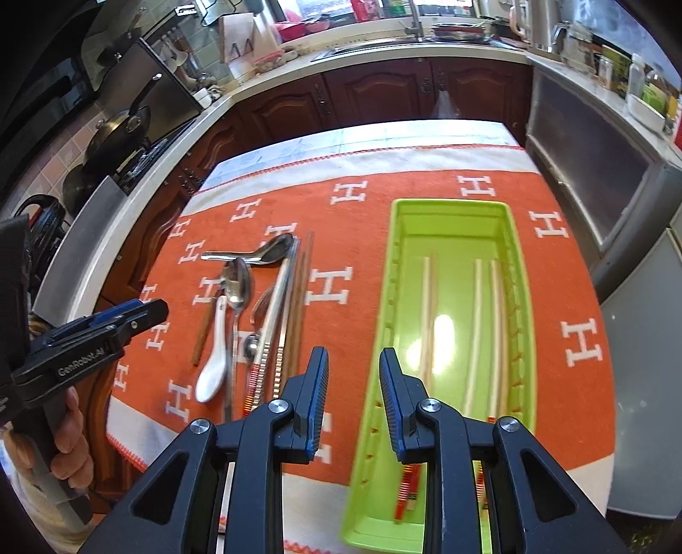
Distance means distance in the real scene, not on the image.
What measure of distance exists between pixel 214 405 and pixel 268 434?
225mm

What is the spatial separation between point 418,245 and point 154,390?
0.385 meters

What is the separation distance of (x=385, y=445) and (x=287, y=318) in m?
0.156

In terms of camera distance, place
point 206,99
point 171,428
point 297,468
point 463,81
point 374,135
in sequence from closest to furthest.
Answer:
point 297,468 → point 171,428 → point 374,135 → point 463,81 → point 206,99

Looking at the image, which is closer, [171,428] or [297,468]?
[297,468]

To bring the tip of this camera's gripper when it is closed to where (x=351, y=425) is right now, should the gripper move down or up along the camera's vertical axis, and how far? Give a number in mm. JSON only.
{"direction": "down", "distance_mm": 76}

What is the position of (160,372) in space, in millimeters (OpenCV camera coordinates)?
(-262, 109, 271)

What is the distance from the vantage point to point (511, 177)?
30.0 centimetres

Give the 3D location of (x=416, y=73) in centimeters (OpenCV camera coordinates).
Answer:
(21.3, -73.6, 63.0)

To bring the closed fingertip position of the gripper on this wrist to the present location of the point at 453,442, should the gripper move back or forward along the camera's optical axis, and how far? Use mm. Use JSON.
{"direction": "back", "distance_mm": 69}

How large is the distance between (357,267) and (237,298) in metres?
0.143

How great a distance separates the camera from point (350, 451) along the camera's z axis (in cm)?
18.8

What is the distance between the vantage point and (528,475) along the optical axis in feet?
0.156

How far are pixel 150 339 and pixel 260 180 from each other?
0.331 metres

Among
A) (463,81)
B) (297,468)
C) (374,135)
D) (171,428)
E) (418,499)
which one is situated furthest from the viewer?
(463,81)

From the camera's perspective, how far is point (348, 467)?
0.595 ft

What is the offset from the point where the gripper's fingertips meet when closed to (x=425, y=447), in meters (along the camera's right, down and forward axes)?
(0.020, 0.009, -0.064)

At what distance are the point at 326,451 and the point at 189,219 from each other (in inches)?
18.86

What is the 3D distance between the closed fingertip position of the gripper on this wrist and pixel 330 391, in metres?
0.106

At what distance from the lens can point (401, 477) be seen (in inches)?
6.55

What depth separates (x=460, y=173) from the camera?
0.321m

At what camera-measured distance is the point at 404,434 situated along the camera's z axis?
70 millimetres

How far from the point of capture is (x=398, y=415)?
7.7 cm

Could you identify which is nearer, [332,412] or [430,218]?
[332,412]

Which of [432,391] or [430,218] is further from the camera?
[430,218]

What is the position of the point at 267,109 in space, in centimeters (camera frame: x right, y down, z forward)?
(-32.5, -68.8, 76.9)

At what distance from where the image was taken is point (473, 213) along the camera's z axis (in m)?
0.239
